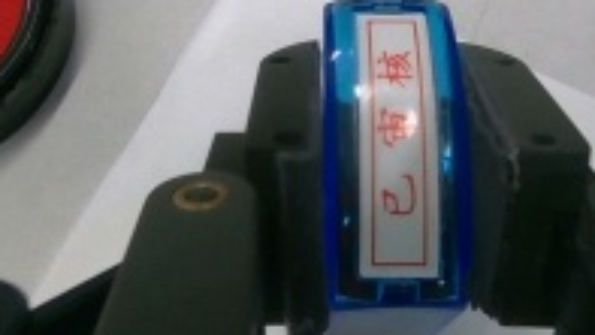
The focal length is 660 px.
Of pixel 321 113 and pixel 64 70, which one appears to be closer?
pixel 321 113

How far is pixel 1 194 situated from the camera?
0.14 metres

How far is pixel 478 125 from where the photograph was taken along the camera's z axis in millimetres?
96

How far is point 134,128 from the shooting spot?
0.482ft

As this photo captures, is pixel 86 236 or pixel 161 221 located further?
pixel 86 236

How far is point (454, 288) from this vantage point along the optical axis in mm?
99

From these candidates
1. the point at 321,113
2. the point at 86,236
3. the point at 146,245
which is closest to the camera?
the point at 146,245

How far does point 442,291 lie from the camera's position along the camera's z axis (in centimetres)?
9.9

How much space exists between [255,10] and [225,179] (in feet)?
0.27

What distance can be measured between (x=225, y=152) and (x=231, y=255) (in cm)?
2.9

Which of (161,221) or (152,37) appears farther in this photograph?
(152,37)

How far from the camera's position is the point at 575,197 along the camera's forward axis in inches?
3.31

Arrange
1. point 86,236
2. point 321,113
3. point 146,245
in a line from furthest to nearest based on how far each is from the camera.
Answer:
point 86,236 → point 321,113 → point 146,245

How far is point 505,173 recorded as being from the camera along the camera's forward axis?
0.278ft

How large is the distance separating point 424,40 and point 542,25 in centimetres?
6.4

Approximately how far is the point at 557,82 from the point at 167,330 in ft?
0.39

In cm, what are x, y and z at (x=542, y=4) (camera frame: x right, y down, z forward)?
(6.0, -4.0, 15.6)

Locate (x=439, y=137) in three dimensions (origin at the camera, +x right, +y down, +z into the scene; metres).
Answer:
(0.022, -0.005, 0.099)

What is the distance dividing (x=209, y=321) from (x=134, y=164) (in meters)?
0.09

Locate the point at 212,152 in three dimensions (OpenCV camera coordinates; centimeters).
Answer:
(-1.2, -0.2, 9.8)

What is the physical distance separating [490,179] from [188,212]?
42 mm

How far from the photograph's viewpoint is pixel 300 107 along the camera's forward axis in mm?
96

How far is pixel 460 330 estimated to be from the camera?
13.2 centimetres
